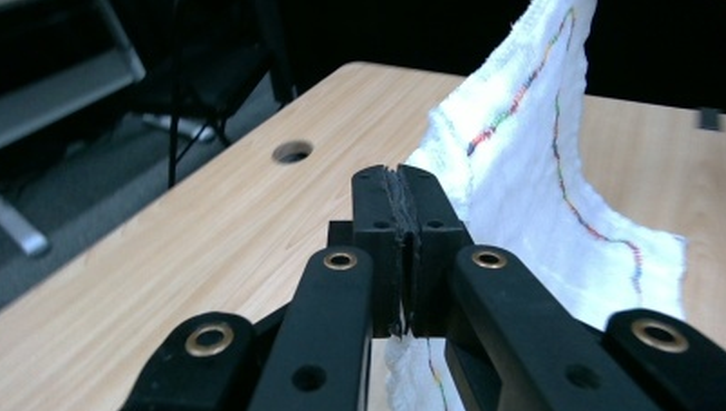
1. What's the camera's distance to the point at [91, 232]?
About 143.1 cm.
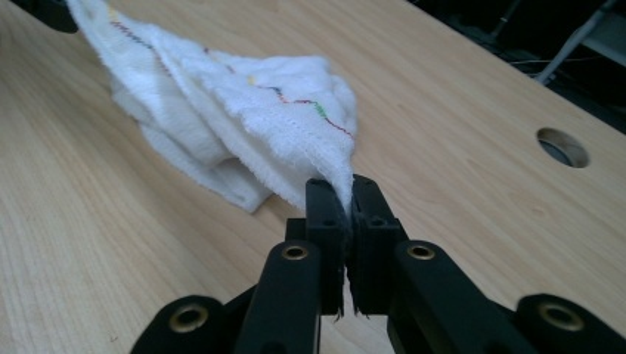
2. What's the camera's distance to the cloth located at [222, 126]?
About 16.3 cm.
